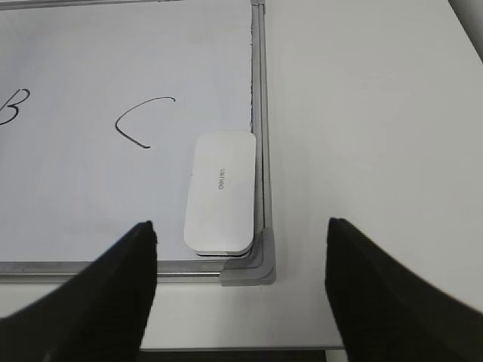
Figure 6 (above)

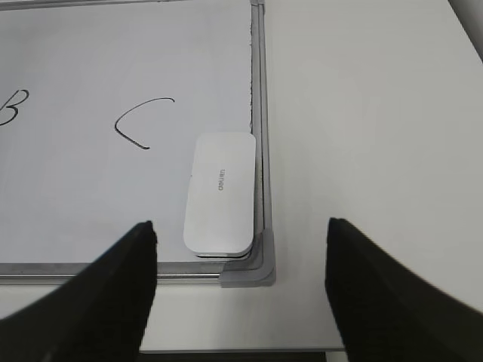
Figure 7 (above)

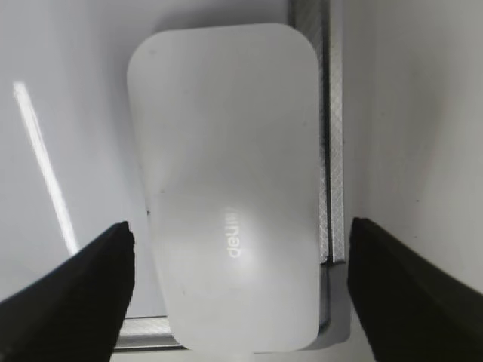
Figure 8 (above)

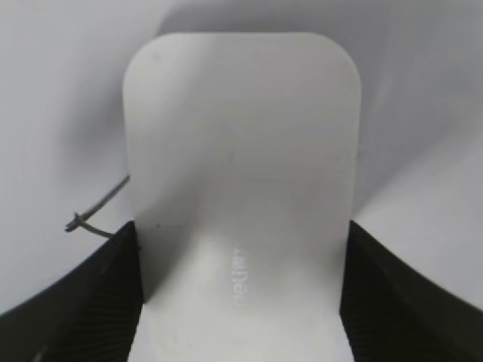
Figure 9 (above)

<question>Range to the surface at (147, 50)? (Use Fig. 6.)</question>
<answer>52.1 centimeters</answer>
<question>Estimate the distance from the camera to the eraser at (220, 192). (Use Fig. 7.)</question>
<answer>34.9 centimeters</answer>
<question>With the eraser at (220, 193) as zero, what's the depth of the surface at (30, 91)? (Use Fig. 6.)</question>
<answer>13.8 centimeters</answer>
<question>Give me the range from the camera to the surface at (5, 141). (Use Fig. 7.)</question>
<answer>43.5 centimeters</answer>
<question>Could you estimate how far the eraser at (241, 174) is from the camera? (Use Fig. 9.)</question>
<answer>10.4 centimeters</answer>
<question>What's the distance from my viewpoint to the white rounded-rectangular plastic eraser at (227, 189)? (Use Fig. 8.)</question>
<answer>13.7 centimeters</answer>
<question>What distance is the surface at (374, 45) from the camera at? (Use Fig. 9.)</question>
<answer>13.0 centimeters</answer>
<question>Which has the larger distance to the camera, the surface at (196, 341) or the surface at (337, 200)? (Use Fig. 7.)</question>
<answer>The surface at (337, 200)</answer>
